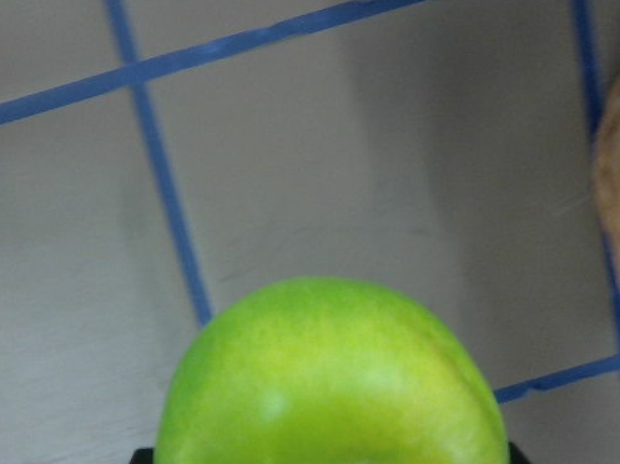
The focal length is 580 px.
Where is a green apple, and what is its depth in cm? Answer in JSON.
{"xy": [332, 423], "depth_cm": 12.3}
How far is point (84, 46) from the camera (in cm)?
29.3
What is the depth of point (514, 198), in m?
0.329
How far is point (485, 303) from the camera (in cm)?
34.3
